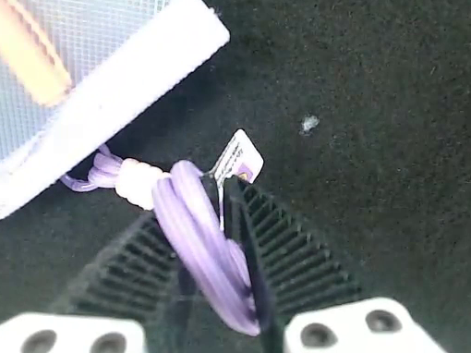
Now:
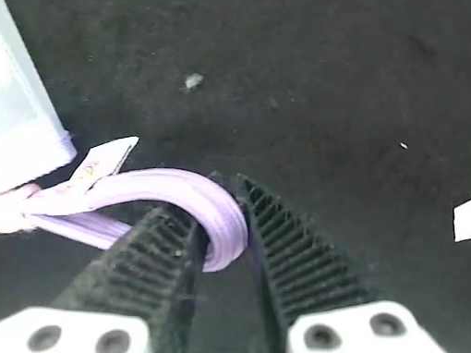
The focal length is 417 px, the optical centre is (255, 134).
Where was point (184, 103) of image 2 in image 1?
[292, 142]
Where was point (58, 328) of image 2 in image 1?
on the gripper
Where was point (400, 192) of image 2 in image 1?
[459, 281]
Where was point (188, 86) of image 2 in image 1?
[305, 128]
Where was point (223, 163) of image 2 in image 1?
[306, 211]
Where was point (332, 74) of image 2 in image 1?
[443, 153]
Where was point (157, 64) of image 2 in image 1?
[279, 95]
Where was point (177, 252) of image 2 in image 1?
on the gripper
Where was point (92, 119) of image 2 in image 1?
[191, 133]
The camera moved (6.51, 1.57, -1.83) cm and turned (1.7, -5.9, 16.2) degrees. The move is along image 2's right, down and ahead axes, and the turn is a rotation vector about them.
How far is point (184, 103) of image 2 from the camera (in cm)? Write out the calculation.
Same point in image 1: (292, 142)
Lens distortion: small
Without the rotation = (292, 142) rotated by (-1.7, 5.9, -16.2) degrees = (338, 138)
Disparity in x = 338 - 184 = 154 px
Pixels from centre = 338 - 255 = 83 px
Depth = (focal length × move right - pixels from centre × move ahead) / disparity = (417 × 6.51 - 83 × (-1.83)) / 154 = (2714.67 - (-151.89)) / 154 = 2866.56 / 154 = 18.6 cm
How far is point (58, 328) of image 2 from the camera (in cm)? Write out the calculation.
Same point in image 1: it moves with the camera, so can't triangulate
Depth ≈ 7.5 cm
